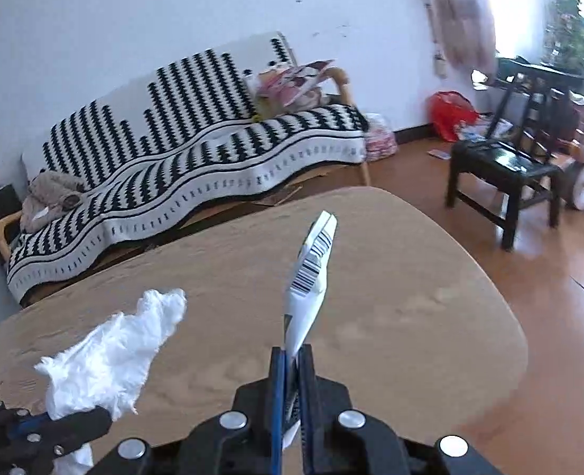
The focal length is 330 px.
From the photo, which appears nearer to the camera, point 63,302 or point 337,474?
point 337,474

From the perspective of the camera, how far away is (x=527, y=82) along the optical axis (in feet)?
3.439

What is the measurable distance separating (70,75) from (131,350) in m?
1.958

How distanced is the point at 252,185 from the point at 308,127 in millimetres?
307

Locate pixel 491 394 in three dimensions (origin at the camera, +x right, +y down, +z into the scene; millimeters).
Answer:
(185, 137, 231)

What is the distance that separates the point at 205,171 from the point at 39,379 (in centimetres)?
87.8

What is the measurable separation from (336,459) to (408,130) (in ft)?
7.793

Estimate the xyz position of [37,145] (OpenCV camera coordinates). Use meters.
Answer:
(-1.425, -0.578, 1.375)

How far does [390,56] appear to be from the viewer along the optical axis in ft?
6.164

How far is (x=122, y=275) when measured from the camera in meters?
0.617

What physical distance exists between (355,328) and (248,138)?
3.246 feet

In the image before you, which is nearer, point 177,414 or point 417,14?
point 177,414

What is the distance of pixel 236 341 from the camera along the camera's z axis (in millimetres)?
382

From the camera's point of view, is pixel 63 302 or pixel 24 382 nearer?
pixel 24 382

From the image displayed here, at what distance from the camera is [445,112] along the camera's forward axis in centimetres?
198.5

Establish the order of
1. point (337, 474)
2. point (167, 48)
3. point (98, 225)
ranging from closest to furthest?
point (337, 474), point (98, 225), point (167, 48)

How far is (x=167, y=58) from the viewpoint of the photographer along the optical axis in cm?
151.5

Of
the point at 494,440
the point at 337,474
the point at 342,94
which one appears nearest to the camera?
the point at 337,474

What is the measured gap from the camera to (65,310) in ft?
1.882

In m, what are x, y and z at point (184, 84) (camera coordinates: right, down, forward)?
(-0.547, -0.810, 1.497)

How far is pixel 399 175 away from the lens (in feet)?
5.680

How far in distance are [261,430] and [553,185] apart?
1.397 meters

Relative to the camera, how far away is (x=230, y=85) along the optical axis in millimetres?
1532
